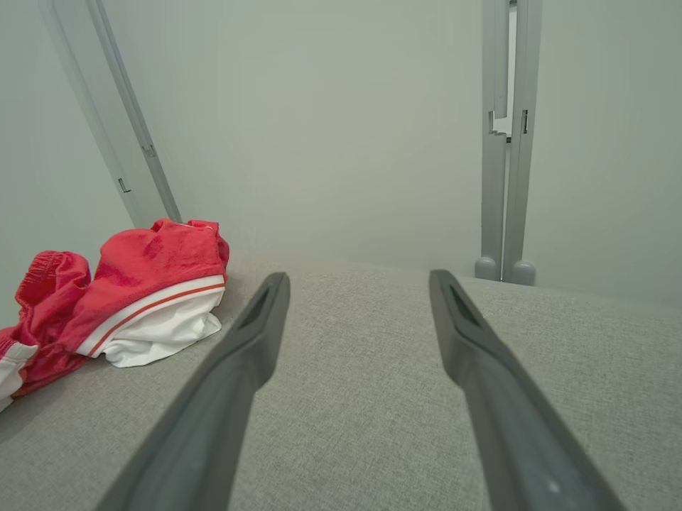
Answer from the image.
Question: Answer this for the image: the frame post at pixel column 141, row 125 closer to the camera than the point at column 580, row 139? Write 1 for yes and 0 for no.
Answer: 0

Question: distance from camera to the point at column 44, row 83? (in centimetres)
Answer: Somewhere near 70.1 centimetres.

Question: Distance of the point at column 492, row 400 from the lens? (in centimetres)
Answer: The camera is 7.1 centimetres from the point at column 492, row 400.

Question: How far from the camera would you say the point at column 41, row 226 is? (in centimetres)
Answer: Looks like 73.0 centimetres.

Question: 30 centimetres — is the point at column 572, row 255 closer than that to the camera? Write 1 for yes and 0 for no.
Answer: 0

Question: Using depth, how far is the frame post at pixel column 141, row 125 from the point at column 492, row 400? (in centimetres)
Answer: About 125.1 centimetres.

